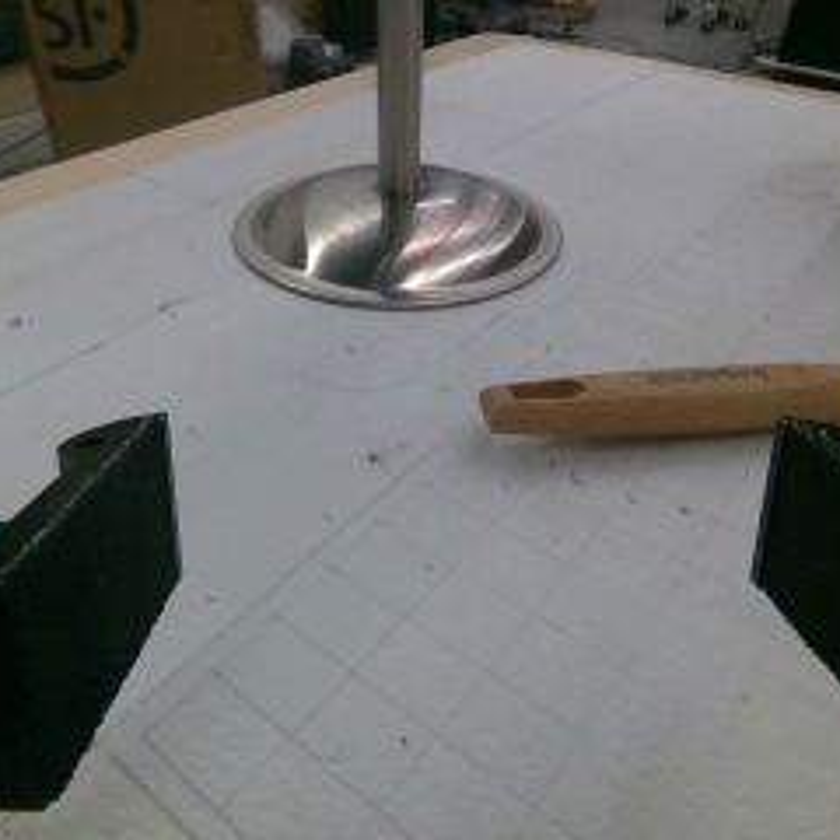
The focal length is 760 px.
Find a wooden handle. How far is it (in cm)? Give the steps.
Position in the image: (733, 397)
Edge pixels: (671, 368), (675, 431)
Size in the image = √((675 − 671)² + (431 − 368)²) = 63 px
Actual size ≈ 1.9 cm
Distance = focal length × actual size / size in the image = 760 × 1.9 / 63 = 22.9 cm
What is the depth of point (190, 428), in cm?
24.1
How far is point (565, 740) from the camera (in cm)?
16.3
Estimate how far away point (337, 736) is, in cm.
16.2
